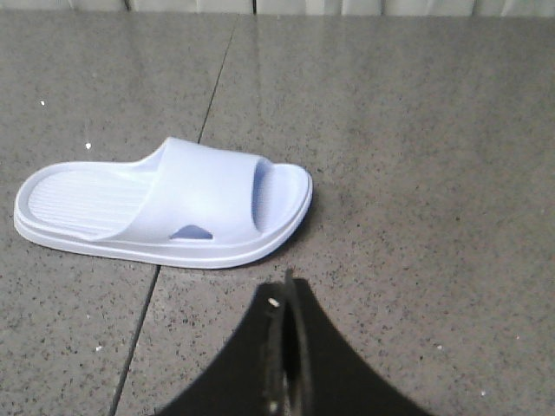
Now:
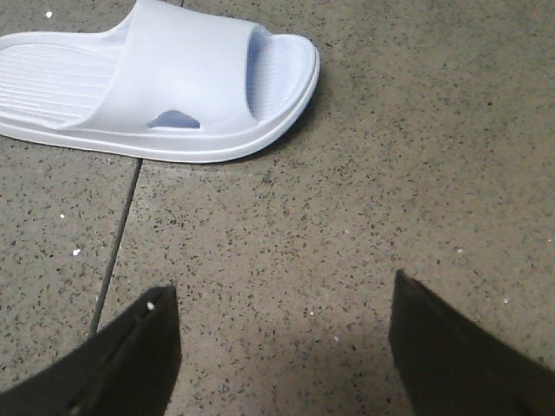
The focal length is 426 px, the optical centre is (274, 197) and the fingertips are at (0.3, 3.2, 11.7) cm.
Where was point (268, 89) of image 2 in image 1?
[270, 207]
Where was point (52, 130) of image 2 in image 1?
[86, 241]
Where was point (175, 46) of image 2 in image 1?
[196, 174]
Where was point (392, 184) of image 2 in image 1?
[377, 287]
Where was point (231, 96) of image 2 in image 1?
[240, 212]
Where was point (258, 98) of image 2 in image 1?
[262, 214]
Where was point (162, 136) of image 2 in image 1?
[180, 246]
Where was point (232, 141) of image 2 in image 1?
[239, 250]
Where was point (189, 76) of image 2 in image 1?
[206, 197]
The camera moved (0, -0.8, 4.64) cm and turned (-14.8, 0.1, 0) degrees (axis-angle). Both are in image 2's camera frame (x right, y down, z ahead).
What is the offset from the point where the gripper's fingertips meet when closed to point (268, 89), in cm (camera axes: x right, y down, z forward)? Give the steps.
Same point in image 1: (270, 207)
Lens distortion: small
Corrected for the turn = (270, 207) rotated by (14.8, -0.1, 0) degrees = (269, 95)
Disparity in y = 95 - 89 = 6 px, too small to triangulate
Depth by eye ≈ 28.4 cm
Right of the camera = (x - centre x) × depth / focal length = (268 - 274) × 28.4 / 426 = -0.4 cm
Down from the camera = (y - centre y) × depth / focal length = (89 - 197) × 28.4 / 426 = -7.2 cm
Offset = (right, down, depth) - fingertips = (-0.4, -7.2, 28.4) - (0.3, 3.2, 11.7) = (-0.7, -10.4, 16.7) cm
Would closing now pinch that exact spot? no
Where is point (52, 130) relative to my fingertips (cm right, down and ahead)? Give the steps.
Same point in image 1: (86, 241)
Lens distortion: small
Corrected for the turn = (86, 241) rotated by (14.8, -0.1, 0) degrees = (84, 130)
Disparity in x = 84 - 52 = 32 px
Pixels from centre = 84 - 274 = -190 px
Depth = (focal length × move right - pixels from centre × move ahead) / disparity = (426 × 0 - (-190) × 4.64) / 32 = (0 - (-881.6)) / 32 = 881.6 / 32 = 27.6 cm
Right of the camera = (x - centre x) × depth / focal length = (52 - 274) × 27.6 / 426 = -14.4 cm
Down from the camera = (y - centre y) × depth / focal length = (130 - 197) × 27.6 / 426 = -4.3 cm
Offset = (right, down, depth) - fingertips = (-14.4, -4.3, 27.6) - (0.3, 3.2, 11.7) = (-14.7, -7.5, 15.9) cm
Would closing now pinch that exact spot? no
